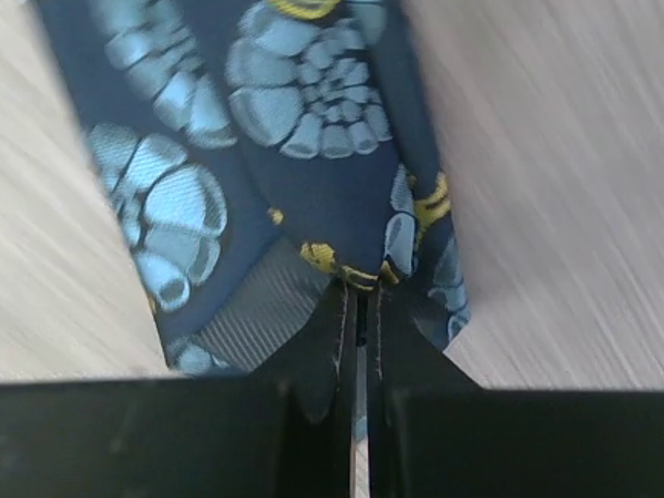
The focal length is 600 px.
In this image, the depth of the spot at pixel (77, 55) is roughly 128 mm.
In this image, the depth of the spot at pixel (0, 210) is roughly 148 mm.
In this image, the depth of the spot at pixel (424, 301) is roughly 143 mm.
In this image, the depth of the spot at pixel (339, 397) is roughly 78 mm.
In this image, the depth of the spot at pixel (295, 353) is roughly 97 mm.
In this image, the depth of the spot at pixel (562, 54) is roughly 119 mm.
